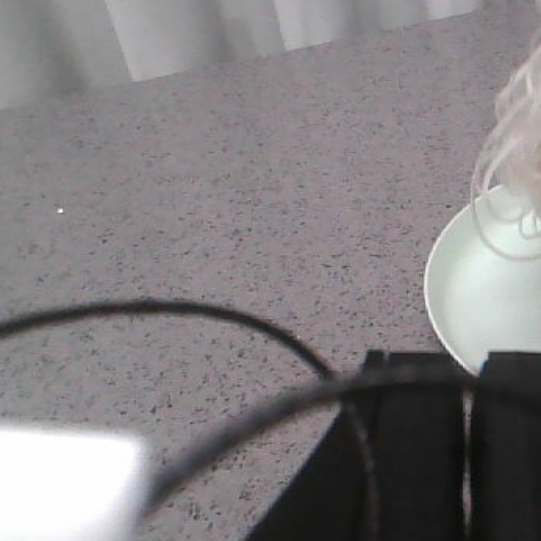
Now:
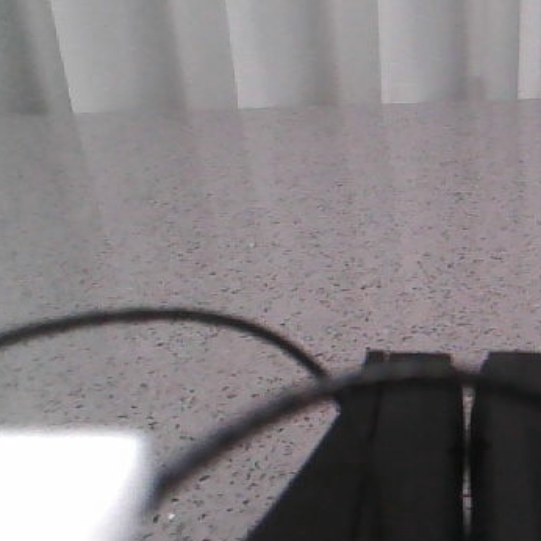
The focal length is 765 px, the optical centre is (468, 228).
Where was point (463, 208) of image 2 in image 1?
[243, 252]
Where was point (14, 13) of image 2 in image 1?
out of view
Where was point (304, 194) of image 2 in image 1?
[63, 259]
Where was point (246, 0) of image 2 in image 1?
out of view
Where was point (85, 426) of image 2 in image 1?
out of view
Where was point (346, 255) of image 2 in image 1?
[124, 356]
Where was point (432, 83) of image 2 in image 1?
[184, 43]
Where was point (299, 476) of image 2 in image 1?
on the gripper
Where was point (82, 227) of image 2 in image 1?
out of view
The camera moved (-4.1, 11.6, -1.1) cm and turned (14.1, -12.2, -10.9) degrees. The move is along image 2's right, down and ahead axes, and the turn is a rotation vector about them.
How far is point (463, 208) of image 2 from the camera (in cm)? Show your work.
In image 1: (243, 252)
Lens distortion: small
Without the rotation = (243, 252) rotated by (-14.1, 12.2, 10.9) degrees = (389, 412)
Shift in y = 412 − 208 = 204 px
Pixels from centre = 412 − 228 = 184 px
Depth = (focal length × move down − pixels from centre × move ahead) ÷ shift = (765 × 11.6 − 184 × (-1.1)) ÷ 204 = (8874 − (-202.4)) ÷ 204 = 9076.4 ÷ 204 = 44.5 cm
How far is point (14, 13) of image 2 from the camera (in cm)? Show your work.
In image 1: out of view, so can't triangulate
Estimated depth ≈ 68.5 cm
